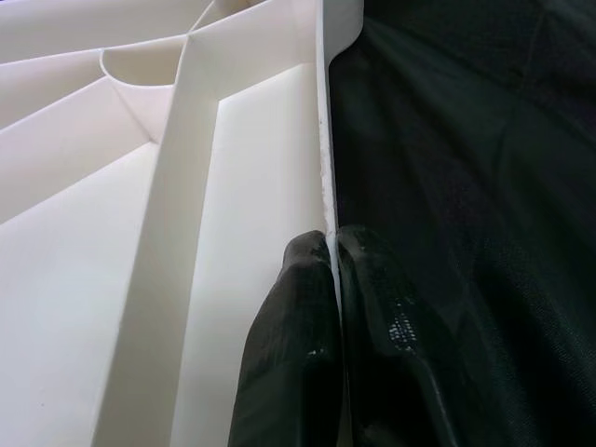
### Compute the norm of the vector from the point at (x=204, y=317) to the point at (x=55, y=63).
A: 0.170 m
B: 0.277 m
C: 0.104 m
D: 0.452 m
A

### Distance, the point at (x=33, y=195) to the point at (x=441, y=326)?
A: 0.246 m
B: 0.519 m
A

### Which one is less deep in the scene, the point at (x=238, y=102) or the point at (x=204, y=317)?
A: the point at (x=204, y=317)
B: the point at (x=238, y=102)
A

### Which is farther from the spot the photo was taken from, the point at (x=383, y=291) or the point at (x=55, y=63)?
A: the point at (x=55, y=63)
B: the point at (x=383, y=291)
A

